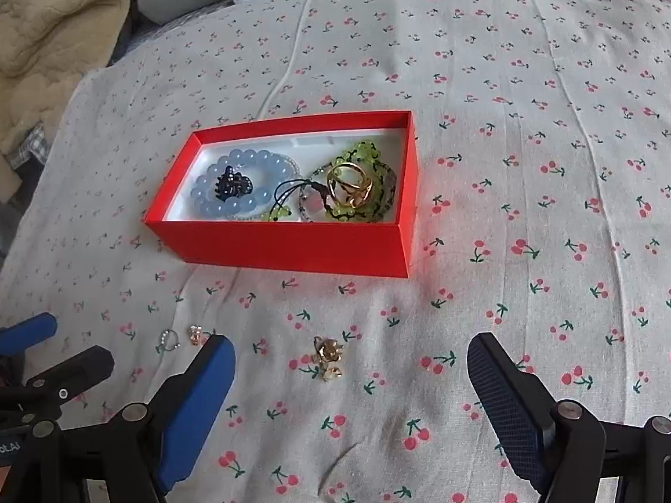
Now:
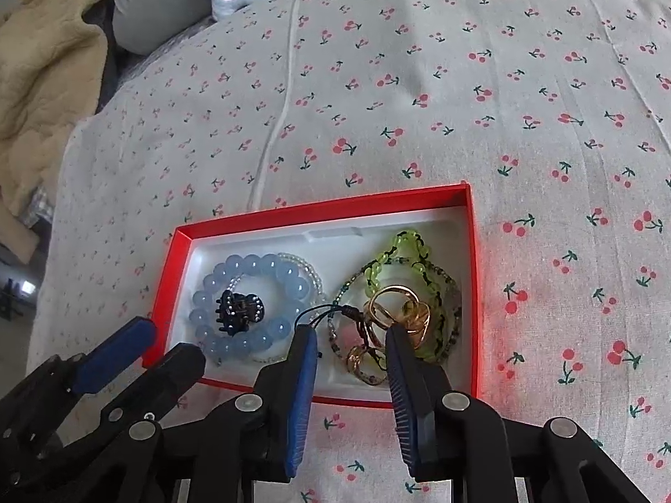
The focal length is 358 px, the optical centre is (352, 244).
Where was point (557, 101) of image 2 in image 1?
[495, 89]
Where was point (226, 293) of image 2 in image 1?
[227, 171]
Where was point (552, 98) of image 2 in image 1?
[493, 87]
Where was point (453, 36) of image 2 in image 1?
[426, 38]
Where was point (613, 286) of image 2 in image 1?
[518, 204]
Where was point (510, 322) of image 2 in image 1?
[434, 219]
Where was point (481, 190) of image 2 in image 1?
[424, 136]
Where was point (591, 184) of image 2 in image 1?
[509, 140]
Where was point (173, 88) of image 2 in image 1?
[191, 49]
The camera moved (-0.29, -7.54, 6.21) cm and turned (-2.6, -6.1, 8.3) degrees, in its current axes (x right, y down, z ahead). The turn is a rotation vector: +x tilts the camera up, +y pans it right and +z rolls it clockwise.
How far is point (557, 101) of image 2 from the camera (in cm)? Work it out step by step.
In image 1: (495, 89)
Lens distortion: too large to triangulate
Depth ≈ 20.2 cm
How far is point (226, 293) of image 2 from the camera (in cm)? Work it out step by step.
In image 1: (227, 171)
Lens distortion: too large to triangulate
Depth ≈ 18.0 cm
